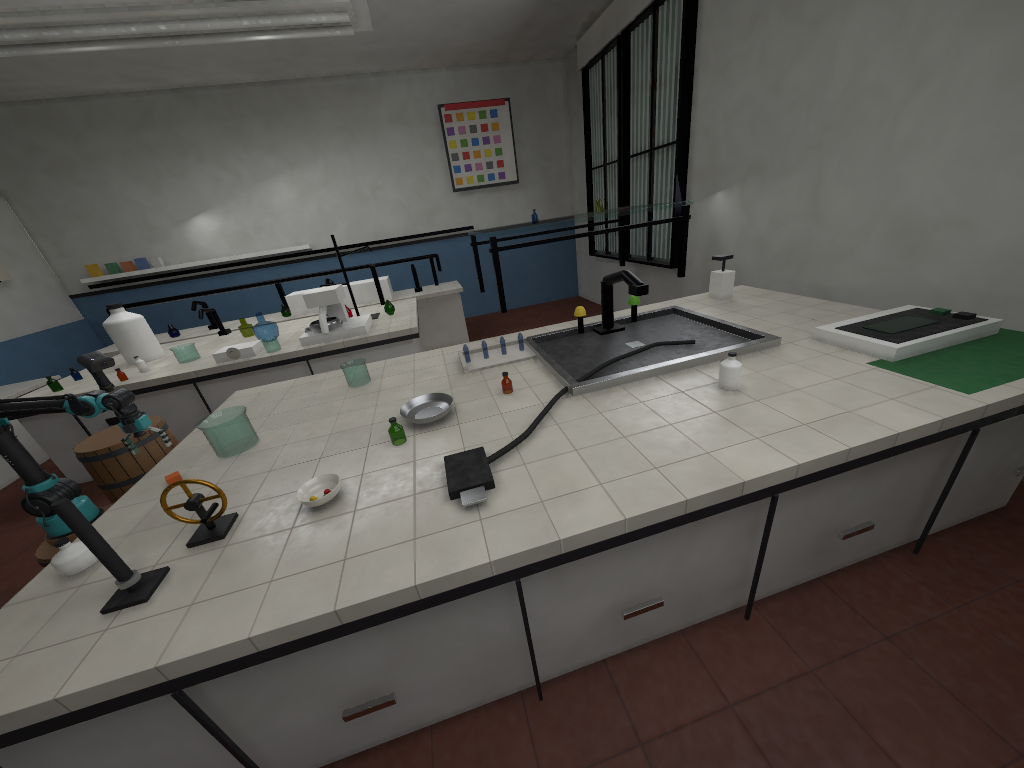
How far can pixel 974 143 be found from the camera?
198.5 cm

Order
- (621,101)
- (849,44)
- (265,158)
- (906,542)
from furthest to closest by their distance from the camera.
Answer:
(265,158) > (621,101) > (849,44) > (906,542)

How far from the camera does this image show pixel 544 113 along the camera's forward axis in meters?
6.261

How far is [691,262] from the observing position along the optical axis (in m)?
4.273

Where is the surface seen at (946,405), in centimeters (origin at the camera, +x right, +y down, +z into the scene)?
(170.9, 8.5, 141.5)

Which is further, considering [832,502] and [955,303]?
[955,303]

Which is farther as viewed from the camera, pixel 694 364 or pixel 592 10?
pixel 592 10

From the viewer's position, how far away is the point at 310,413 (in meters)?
2.147

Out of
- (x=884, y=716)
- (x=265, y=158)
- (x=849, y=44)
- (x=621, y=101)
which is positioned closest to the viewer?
(x=884, y=716)

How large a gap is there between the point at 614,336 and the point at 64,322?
8124 millimetres

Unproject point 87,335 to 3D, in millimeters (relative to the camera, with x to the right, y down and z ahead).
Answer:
(-6822, -779, 5782)

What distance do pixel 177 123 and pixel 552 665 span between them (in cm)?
793.9

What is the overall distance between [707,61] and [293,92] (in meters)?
5.624

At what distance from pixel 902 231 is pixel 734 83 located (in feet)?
6.588

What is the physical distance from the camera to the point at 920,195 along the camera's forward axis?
2.240m

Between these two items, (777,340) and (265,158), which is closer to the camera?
(777,340)

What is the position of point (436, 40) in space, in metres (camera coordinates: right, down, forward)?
(-1.014, -4.611, 4.830)

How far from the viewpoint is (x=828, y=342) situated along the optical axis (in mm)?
2033

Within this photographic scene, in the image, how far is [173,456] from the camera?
1900 millimetres

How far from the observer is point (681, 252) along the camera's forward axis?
3969 millimetres

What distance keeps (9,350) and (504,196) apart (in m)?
7.345

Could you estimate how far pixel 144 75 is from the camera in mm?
4596

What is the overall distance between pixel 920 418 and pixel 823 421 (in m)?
0.321
